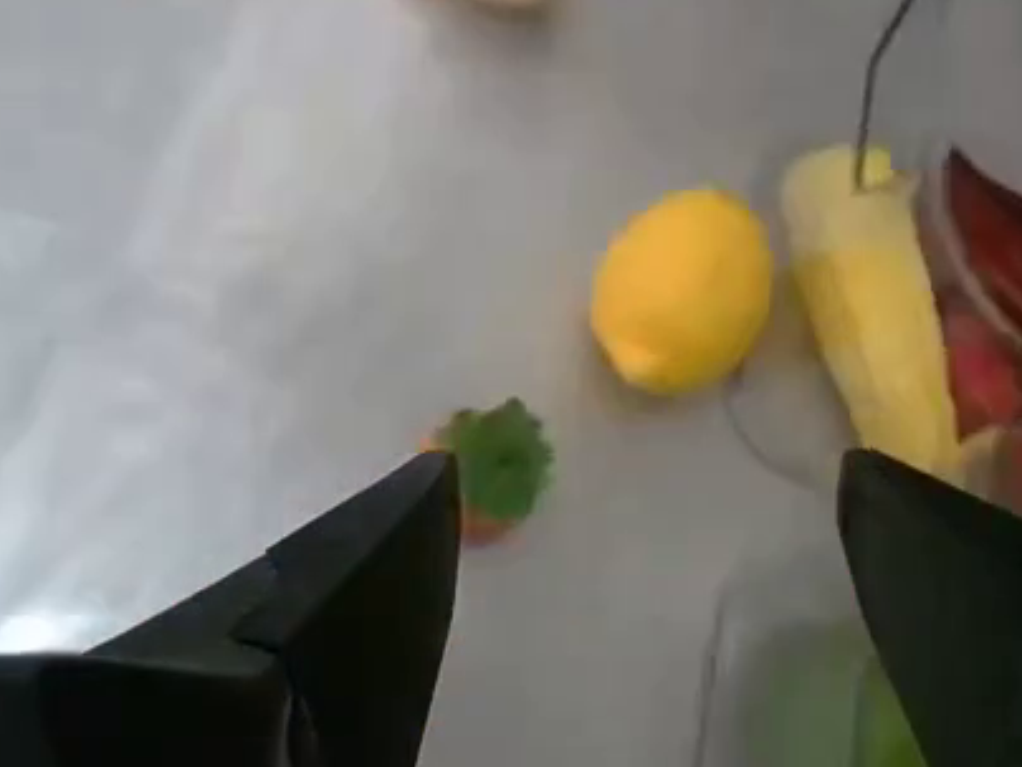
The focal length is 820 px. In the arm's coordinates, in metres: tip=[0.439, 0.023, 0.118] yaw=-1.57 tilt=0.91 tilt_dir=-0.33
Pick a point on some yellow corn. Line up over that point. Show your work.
Yellow corn: at (856, 249)
Spot straight below the gripper: (437, 629)
Offset right in the image ~ 0.117 m
Offset up in the image ~ 0.119 m
Image right, in the arm's axes = (cos(yaw), sin(yaw)) = (cos(-1.57), sin(-1.57)) = (0.001, -1.000)
Image up, in the arm's axes = (-sin(yaw), cos(yaw)) = (1.000, 0.001)
Move = offset right * image right + offset up * image up = 0.117 * (0.001, -1.000) + 0.119 * (1.000, 0.001) = (0.119, -0.117) m
New position = tip + move = (0.439, 0.023) + (0.119, -0.117) = (0.558, -0.094) m
Distance to move = sqrt(0.119**2 + (-0.117)**2) = 0.167 m
Lined up before the move (within 0.02 m)? 0.167 >= 0.02, so no
